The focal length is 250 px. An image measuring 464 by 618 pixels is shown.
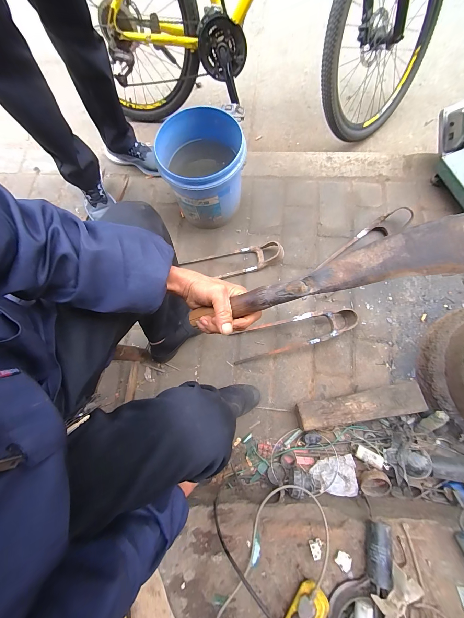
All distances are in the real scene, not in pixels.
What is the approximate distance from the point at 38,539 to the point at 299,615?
606 millimetres

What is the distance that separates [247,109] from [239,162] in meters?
0.869

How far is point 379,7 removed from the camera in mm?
915

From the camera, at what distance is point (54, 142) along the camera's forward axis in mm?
717

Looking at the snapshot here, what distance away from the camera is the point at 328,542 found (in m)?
0.568

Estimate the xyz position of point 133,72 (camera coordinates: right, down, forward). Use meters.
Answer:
(-0.456, -1.099, 1.158)

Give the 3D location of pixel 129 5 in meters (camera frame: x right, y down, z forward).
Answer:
(-0.408, -1.212, 0.996)

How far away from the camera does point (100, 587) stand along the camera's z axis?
28.4 centimetres

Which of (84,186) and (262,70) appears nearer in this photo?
(84,186)

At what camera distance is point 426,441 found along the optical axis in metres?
0.736

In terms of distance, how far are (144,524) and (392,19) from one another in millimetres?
1706

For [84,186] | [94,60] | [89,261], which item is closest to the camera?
[89,261]

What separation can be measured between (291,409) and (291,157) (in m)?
0.969

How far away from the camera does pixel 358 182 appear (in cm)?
97.9

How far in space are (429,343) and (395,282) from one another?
23.0 cm

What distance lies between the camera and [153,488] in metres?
0.317

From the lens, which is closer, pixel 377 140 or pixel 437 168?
pixel 437 168

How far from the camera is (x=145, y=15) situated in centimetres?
100.9

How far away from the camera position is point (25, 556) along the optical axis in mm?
193

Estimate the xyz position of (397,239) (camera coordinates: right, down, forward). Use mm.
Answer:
(188, -79, 284)

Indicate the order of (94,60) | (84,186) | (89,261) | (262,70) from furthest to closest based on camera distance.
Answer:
1. (262,70)
2. (84,186)
3. (94,60)
4. (89,261)

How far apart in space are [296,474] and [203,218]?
0.844 metres
